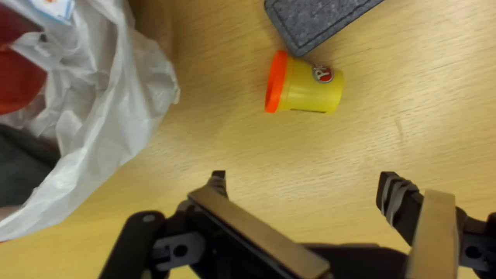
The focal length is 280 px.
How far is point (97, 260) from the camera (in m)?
0.439
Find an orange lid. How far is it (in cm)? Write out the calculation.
Location: (278, 68)
Opposite edges: (270, 112), (282, 50)
Apparent span = √((282 - 270)² + (112 - 50)²) = 63 px
Actual span ≈ 5.0 cm
Distance = focal length · actual span / apparent span = 280 · 5.0 / 63 = 22.2 cm
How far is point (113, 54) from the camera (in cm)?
20.5
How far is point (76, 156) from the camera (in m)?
0.218
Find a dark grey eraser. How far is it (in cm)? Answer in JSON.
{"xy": [309, 20], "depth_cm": 20.8}
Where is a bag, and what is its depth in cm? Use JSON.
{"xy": [99, 107], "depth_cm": 20.9}
